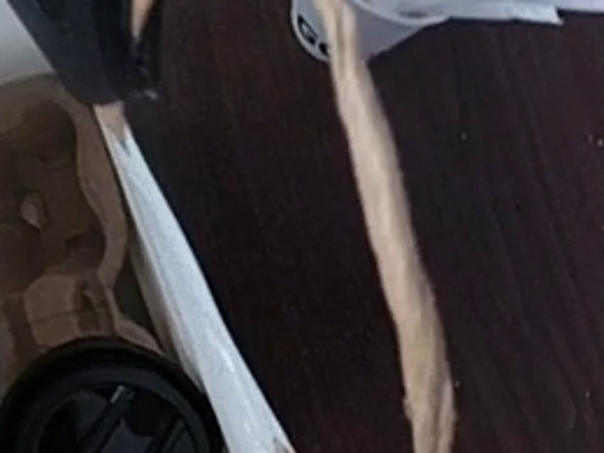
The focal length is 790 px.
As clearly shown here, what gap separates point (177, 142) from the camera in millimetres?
429

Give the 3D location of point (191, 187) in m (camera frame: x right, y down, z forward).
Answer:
(-0.060, -0.021, 0.428)

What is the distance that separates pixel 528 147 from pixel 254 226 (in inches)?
7.13

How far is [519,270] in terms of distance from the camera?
467 mm

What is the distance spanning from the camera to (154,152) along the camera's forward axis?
0.425 meters

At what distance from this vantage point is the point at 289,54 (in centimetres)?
45.0

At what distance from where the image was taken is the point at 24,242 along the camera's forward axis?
0.397m

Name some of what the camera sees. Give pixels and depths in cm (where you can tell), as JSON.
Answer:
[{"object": "brown pulp tray", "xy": [31, 198], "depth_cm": 40.1}, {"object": "takeout coffee", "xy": [147, 442]}]

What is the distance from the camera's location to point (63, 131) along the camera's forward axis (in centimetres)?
40.6

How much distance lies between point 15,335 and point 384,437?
207 mm

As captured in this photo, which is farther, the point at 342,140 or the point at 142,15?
the point at 342,140

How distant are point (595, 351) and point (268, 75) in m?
0.265

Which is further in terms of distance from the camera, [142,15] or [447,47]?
[447,47]

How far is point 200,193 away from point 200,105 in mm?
49

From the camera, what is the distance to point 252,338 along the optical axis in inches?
16.77

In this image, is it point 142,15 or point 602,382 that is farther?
point 602,382

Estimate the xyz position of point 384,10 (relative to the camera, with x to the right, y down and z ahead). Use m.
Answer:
(0.036, -0.098, 0.348)

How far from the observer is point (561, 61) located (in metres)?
0.493
